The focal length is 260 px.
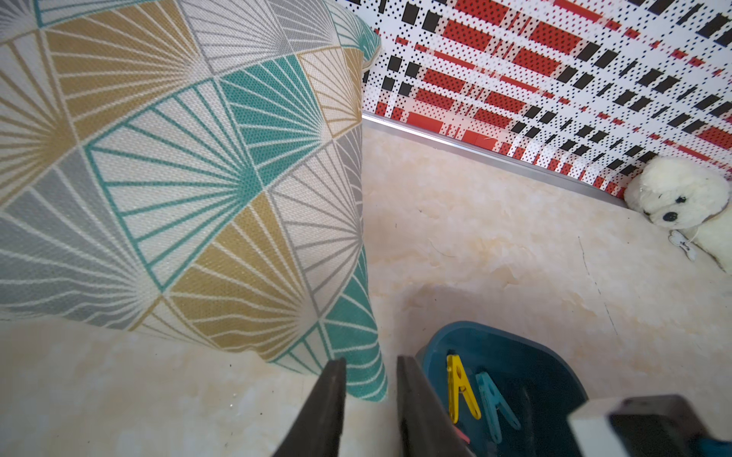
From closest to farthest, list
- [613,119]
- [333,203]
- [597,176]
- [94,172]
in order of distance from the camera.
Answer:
1. [94,172]
2. [333,203]
3. [613,119]
4. [597,176]

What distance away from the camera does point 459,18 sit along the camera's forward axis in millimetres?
354

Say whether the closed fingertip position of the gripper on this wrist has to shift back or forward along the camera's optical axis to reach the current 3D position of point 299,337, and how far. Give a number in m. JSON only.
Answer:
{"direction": "forward", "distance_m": 0.055}

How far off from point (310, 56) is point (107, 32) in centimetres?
12.6

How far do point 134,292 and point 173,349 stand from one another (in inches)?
5.21

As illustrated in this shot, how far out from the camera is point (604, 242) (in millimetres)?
448

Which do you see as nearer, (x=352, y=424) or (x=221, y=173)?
(x=221, y=173)

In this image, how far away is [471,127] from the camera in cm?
49.7

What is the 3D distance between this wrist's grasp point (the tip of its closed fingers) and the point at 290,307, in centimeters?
6.9

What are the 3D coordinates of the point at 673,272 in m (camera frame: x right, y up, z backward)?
(0.543, -0.078, -0.458)

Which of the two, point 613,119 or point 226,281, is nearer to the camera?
point 226,281

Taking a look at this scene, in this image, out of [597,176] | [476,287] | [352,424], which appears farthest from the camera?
[597,176]

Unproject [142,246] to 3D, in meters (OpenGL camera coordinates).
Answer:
(-0.112, -0.009, -0.126)

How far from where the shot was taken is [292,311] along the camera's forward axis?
5.80 inches

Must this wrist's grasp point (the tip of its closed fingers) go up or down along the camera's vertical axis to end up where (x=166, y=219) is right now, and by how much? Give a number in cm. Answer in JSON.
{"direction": "up", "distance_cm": 5.4}

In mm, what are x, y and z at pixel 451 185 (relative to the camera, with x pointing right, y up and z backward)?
(134, 62, -419)

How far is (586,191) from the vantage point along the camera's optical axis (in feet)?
1.75

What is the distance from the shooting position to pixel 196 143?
13.9 cm

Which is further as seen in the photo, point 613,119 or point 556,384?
point 613,119

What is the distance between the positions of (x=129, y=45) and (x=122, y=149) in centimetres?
6.5

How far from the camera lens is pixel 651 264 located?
0.46 m

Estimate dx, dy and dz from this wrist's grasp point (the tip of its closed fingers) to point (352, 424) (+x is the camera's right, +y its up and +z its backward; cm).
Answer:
(-1.6, -12.1, -14.2)

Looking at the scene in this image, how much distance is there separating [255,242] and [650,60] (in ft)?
1.86

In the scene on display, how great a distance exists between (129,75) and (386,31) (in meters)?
0.34

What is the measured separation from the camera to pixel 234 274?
13.8 centimetres

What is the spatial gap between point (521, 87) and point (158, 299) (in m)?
0.53

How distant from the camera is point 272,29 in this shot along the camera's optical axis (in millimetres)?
204
